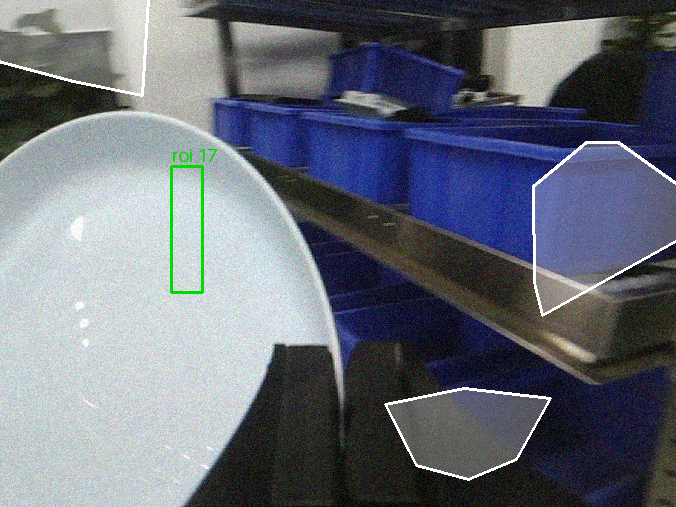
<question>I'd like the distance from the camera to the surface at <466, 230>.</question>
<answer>Approx. 79.4 cm</answer>
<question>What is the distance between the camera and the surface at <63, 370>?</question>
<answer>Approx. 18.4 cm</answer>
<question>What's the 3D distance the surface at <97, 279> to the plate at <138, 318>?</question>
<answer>Approx. 2.3 cm</answer>
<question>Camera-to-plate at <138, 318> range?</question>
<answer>Approx. 17.9 cm</answer>
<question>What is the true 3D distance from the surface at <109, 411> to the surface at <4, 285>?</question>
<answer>Approx. 7.1 cm</answer>
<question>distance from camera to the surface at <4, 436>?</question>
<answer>Approx. 19.5 cm</answer>
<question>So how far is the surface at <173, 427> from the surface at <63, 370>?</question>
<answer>Approx. 4.6 cm</answer>
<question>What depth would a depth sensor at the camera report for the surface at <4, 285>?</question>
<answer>Approx. 20.5 cm</answer>
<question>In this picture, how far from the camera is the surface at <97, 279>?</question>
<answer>Approx. 18.6 cm</answer>
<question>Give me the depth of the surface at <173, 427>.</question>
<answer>Approx. 17.3 cm</answer>
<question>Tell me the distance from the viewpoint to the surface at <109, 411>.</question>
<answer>Approx. 17.8 cm</answer>
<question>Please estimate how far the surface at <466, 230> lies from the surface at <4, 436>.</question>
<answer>Approx. 68.4 cm</answer>
